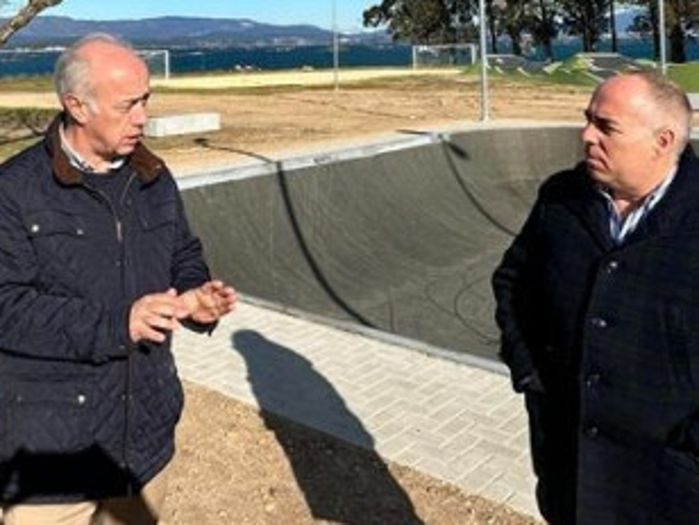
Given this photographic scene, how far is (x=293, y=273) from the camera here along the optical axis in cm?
1131

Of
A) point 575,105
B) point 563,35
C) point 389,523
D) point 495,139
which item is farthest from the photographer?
point 563,35

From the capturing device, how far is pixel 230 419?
5.58 meters

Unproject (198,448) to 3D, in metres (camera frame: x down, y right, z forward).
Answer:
(1.04, -0.87, 5.17)

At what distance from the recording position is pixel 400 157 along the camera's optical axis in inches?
598

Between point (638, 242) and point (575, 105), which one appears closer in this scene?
point (638, 242)

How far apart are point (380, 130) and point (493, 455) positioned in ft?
48.6

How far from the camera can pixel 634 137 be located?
2364mm

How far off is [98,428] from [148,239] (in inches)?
21.6

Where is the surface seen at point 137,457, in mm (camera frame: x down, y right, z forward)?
(551, -610, 2578)

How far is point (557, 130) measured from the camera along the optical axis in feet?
57.4

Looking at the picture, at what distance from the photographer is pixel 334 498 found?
467 centimetres

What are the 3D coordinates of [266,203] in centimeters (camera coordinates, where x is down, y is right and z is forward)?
(-79, -112, 1188)

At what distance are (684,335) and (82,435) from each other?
158cm

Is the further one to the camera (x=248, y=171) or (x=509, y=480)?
(x=248, y=171)

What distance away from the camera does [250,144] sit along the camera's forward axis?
17.4 metres

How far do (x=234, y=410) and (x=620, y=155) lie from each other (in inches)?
150

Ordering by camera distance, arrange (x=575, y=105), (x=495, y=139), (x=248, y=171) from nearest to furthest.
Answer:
(x=248, y=171) → (x=495, y=139) → (x=575, y=105)

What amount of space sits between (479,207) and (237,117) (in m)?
9.85

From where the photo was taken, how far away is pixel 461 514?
4.53 metres

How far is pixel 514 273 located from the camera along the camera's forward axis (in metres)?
2.90

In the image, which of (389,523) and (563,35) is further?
(563,35)

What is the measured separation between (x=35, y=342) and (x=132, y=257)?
0.37 m
